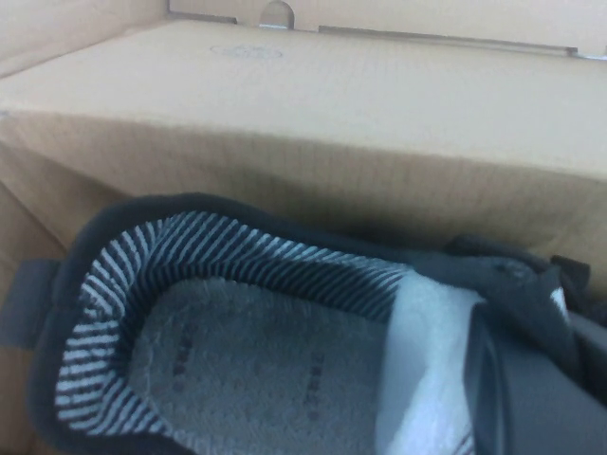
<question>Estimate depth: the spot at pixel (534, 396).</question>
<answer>7.9 cm</answer>
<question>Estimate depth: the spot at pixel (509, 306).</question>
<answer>10.6 cm</answer>
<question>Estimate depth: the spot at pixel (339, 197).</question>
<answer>16.7 cm</answer>
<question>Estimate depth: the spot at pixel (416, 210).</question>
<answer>16.5 cm</answer>
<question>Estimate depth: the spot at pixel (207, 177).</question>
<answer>17.1 cm</answer>
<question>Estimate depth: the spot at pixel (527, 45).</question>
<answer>32.3 cm</answer>
